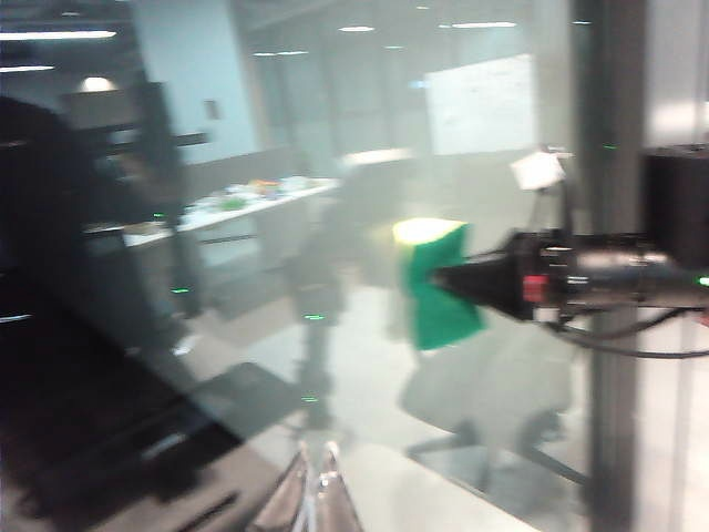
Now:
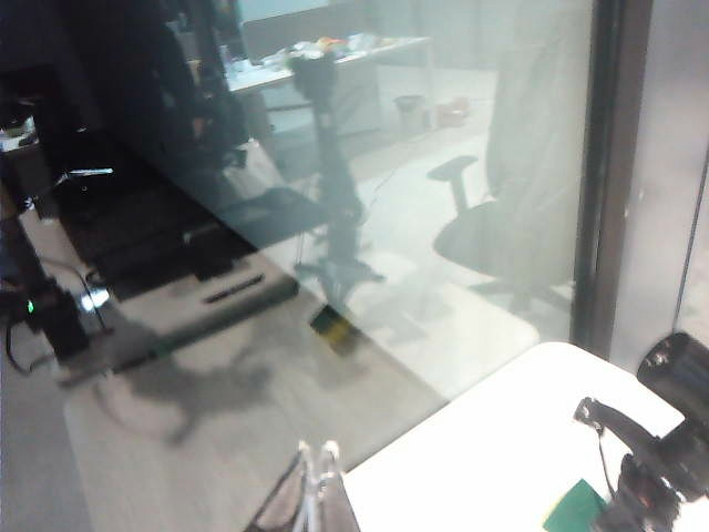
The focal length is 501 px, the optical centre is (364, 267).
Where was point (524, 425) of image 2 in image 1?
out of view
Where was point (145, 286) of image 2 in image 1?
[94, 516]
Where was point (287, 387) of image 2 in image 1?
out of view
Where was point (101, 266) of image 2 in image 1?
[38, 489]
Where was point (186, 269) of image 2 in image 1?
[144, 493]
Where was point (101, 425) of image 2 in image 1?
out of view
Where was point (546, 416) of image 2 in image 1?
out of view
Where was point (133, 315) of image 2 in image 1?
out of view
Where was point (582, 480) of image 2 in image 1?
out of view
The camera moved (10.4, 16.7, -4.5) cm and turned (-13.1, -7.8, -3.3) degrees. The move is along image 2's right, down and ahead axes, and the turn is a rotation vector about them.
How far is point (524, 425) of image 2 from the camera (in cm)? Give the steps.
In image 1: out of view, so can't triangulate
Depth by eye ≈ 70.4 cm
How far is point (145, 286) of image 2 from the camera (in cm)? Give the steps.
In image 1: (94, 516)
Lens distortion: small
Without the rotation = (94, 516) rotated by (13.1, 7.8, 3.3) degrees = (184, 364)
Disparity in y = 364 - 286 = 78 px
Pixels from centre = 364 - 267 = 97 px
Depth = (focal length · move down - pixels from centre · move ahead) / disparity = (501 · 16.7 - 97 · (-4.5)) / 78 = (8366.7 - (-436.5)) / 78 = 8803.2 / 78 = 112.9 cm
